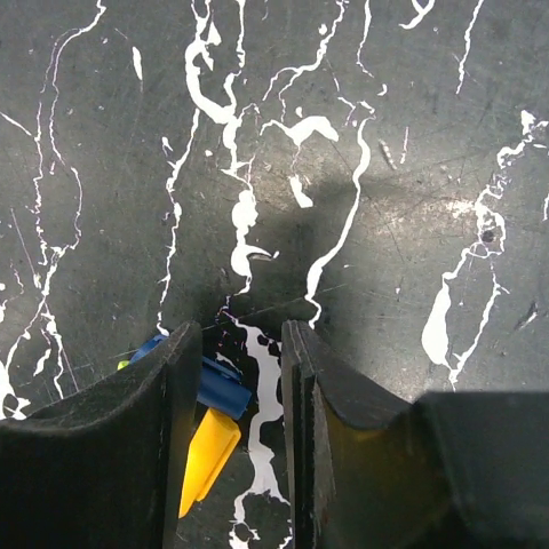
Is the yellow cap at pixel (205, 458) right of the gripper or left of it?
The yellow cap at pixel (205, 458)? left.
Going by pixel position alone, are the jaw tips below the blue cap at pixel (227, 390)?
No.
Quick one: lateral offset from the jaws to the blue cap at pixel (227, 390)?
Estimate: 5 mm left.
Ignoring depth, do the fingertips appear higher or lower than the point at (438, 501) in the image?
In the image, the fingertips appear higher than the point at (438, 501).
